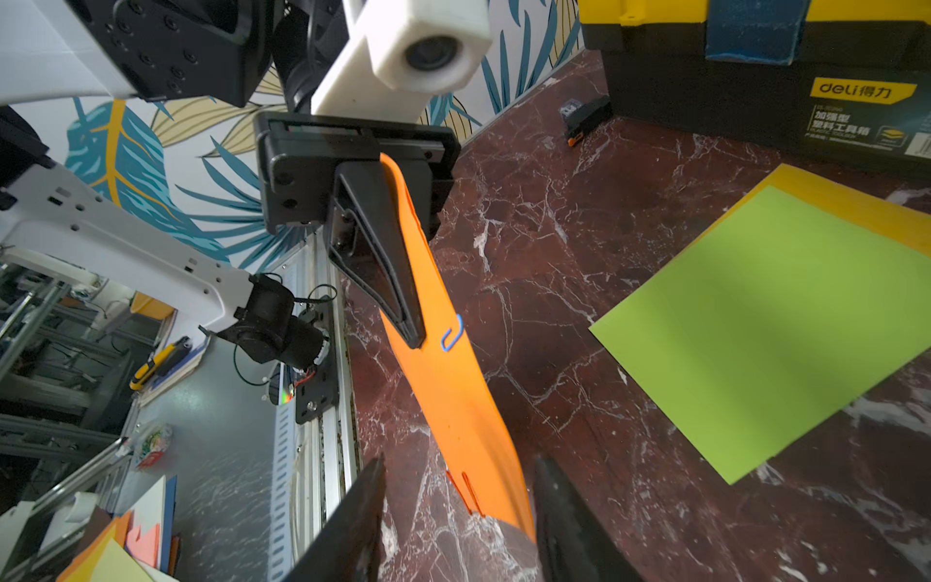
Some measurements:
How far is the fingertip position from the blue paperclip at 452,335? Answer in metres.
0.044m
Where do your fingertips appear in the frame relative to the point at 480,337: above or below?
below
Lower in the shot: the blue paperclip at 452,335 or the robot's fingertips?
the robot's fingertips
